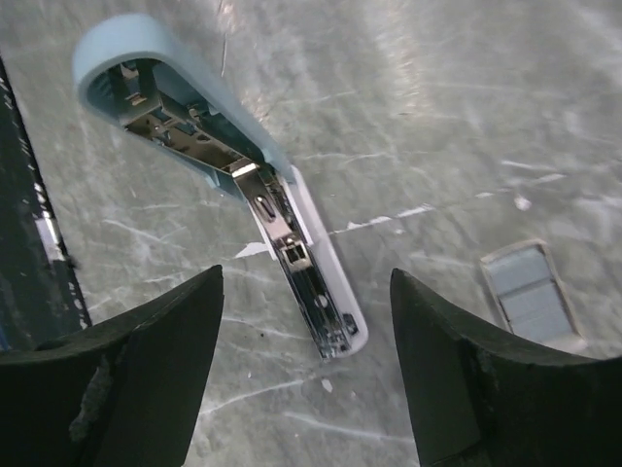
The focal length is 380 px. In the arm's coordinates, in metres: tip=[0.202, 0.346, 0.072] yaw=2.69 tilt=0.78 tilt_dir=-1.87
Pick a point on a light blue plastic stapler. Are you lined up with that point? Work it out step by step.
Light blue plastic stapler: pixel (139, 80)
Spot straight below the gripper: (318, 261)
Error right in the picture ≈ -0.033 m
Error up in the picture ≈ 0.063 m
Picture right, in the arm's axes = (cos(yaw), sin(yaw)) = (cos(2.69), sin(2.69)) = (-0.900, 0.436)
Picture up, in the arm's axes = (-sin(yaw), cos(yaw)) = (-0.436, -0.900)
Move = error right * picture right + error up * picture up = -0.033 * (-0.900, 0.436) + 0.063 * (-0.436, -0.900) = (0.002, -0.071) m
Goal = tip + move = (0.202, 0.346) + (0.002, -0.071) = (0.204, 0.275) m
Length of the move = sqrt(0.002^2 + (-0.071)^2) = 0.071 m
Lined up (within 0.02 m)? 0.071 >= 0.02, so no
